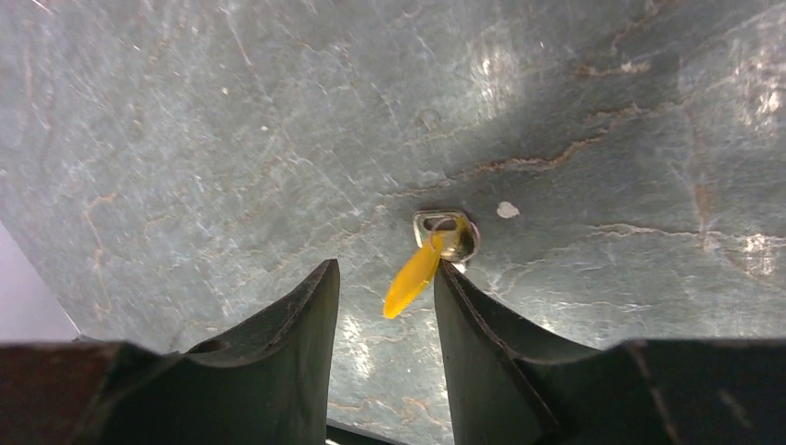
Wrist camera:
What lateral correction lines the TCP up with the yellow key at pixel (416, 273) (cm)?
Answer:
1.2 cm to the right
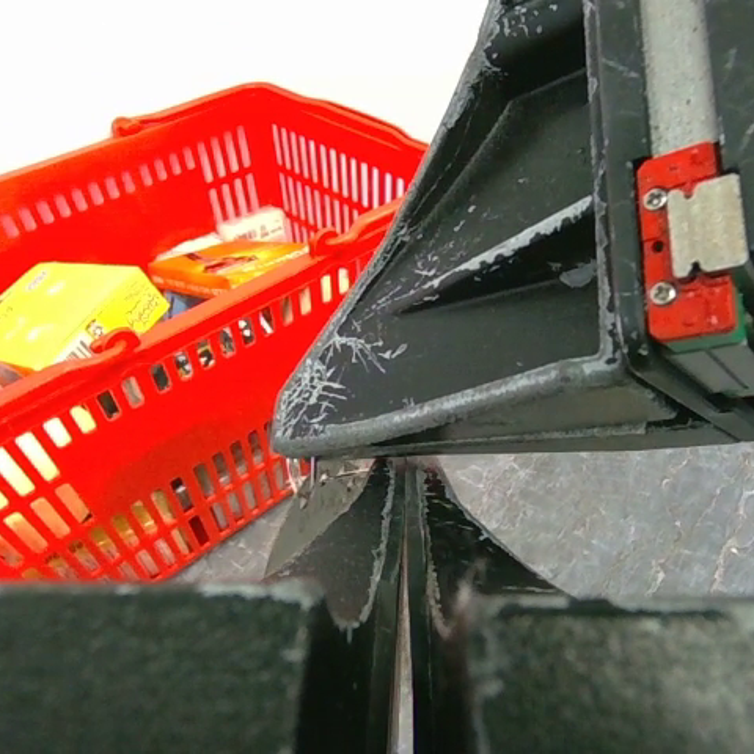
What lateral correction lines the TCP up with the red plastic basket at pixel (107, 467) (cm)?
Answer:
18.9 cm to the left
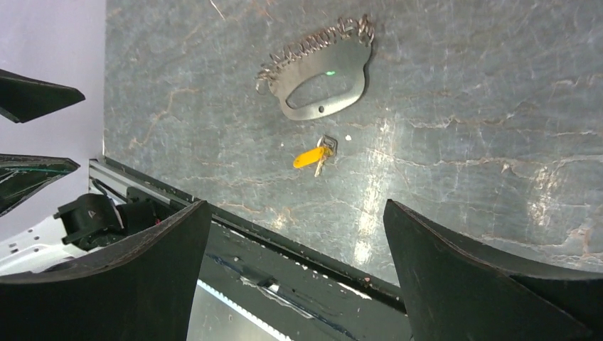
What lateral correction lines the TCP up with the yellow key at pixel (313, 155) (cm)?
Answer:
1.9 cm to the right
